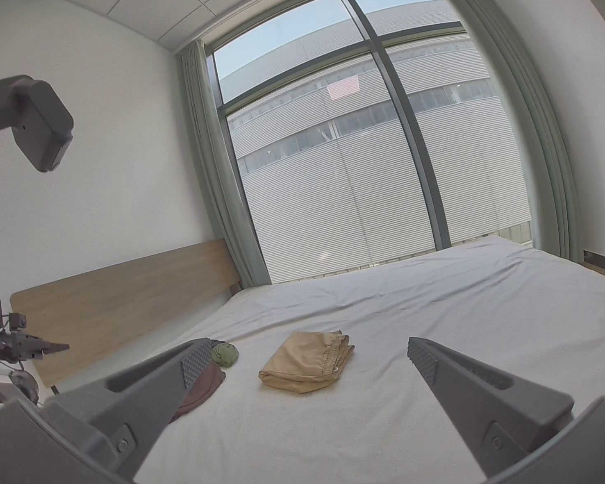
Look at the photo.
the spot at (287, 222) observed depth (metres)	1.72
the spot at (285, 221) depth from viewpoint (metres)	1.72
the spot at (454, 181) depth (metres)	1.20
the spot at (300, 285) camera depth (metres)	1.48
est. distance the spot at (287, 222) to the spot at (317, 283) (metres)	0.57
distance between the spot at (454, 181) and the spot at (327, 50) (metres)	1.46
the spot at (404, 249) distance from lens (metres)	1.47
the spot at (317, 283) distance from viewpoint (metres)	1.43
